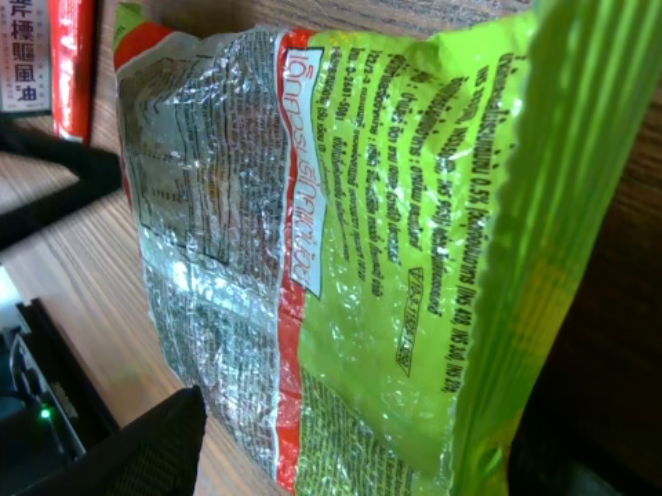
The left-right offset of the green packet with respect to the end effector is 4 mm right.
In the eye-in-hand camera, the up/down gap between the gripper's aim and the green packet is 52 mm up.
